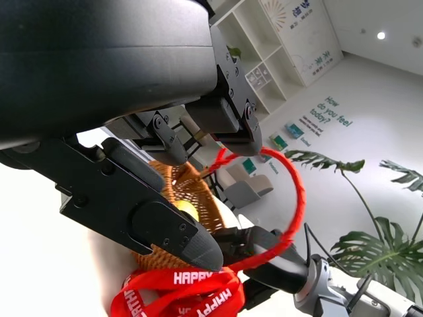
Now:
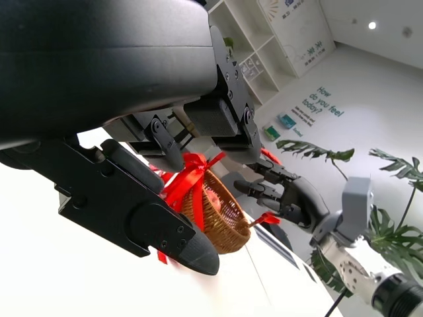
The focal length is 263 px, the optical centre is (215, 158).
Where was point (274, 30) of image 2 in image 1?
[282, 40]
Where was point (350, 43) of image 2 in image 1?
[358, 53]
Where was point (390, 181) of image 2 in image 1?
[402, 193]
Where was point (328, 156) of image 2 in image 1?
[337, 167]
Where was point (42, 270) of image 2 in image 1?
[49, 305]
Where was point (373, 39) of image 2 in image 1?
[382, 49]
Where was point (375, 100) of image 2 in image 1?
[384, 110]
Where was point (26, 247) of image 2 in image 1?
[33, 279]
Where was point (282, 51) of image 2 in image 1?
[290, 60]
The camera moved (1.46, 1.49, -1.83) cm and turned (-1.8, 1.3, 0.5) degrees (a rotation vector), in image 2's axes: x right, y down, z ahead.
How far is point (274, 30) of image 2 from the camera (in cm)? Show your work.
Match in image 1: (282, 40)
Lens distortion: small
Without the rotation = (282, 40) rotated by (1.8, -1.3, -0.5) degrees = (276, 30)
Shift in x = 276 − 274 = 2 px, too small to triangulate
Depth by eye ≈ 372.4 cm
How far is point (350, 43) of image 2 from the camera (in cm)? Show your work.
Match in image 1: (358, 53)
Lens distortion: small
Without the rotation = (358, 53) rotated by (1.8, -1.3, -0.5) degrees = (351, 43)
Shift in x = 351 − 350 = 1 px, too small to triangulate
Depth by eye ≈ 372.1 cm
